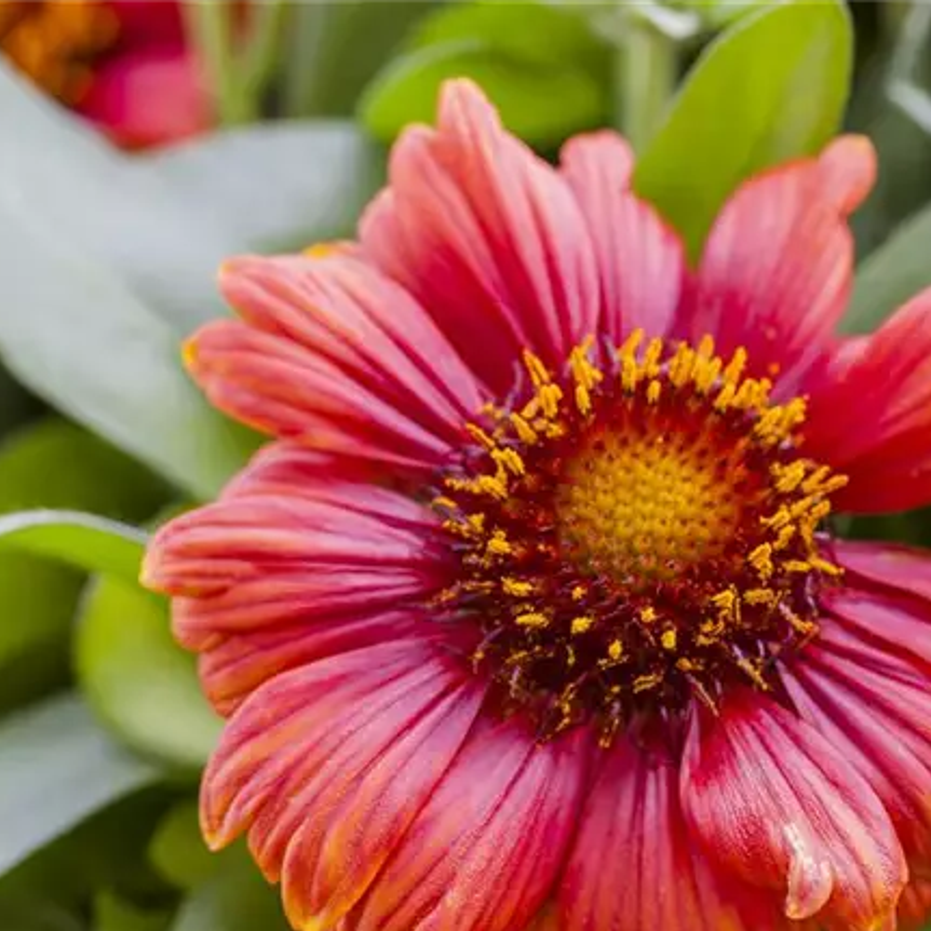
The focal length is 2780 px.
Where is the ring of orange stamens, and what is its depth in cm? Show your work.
Position in the image: (633, 532)
Edge pixels: (495, 679), (772, 385)
Size in pixels = sqrt((772 - 495)^2 + (679 - 385)^2) = 404 px
Real size: about 3.1 cm
Distance = focal length * real size / size in pixels = 2780 * 3.1 / 404 = 21.3 cm
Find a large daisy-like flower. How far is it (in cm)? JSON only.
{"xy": [605, 588], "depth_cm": 21.2}
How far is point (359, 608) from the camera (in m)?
0.21
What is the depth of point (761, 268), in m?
0.22
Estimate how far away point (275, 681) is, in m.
0.20
